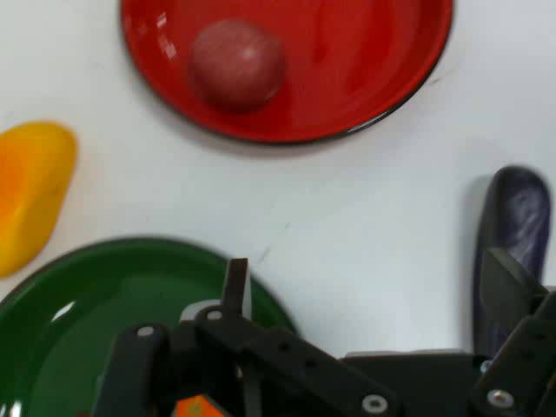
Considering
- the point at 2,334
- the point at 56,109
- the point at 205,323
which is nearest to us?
the point at 205,323

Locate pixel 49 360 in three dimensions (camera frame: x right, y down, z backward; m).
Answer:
(-0.145, 0.097, -0.337)

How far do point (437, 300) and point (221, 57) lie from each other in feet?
0.678

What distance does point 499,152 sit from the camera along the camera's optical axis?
0.360 m

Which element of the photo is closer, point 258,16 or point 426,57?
point 426,57

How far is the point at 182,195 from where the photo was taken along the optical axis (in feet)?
1.206

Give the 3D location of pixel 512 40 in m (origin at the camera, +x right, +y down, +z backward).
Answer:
(0.170, -0.122, -0.385)

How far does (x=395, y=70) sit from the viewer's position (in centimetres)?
37.2

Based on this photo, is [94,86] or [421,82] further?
[94,86]

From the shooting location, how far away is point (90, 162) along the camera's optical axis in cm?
38.0

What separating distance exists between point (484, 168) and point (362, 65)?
11.2cm

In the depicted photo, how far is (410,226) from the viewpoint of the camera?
1.146 feet

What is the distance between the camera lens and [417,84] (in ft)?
1.120

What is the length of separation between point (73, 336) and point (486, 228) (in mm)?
269

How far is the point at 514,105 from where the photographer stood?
1.212ft

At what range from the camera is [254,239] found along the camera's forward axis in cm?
35.4

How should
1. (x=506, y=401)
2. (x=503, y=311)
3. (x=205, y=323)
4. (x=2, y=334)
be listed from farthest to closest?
1. (x=2, y=334)
2. (x=503, y=311)
3. (x=205, y=323)
4. (x=506, y=401)

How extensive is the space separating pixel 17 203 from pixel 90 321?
0.286 feet

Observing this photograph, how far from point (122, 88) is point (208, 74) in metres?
0.088

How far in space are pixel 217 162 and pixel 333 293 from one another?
0.400 ft

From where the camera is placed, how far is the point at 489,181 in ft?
1.165

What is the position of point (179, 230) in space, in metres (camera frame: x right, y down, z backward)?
(-0.068, 0.016, -0.360)

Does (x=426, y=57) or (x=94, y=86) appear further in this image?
(x=94, y=86)
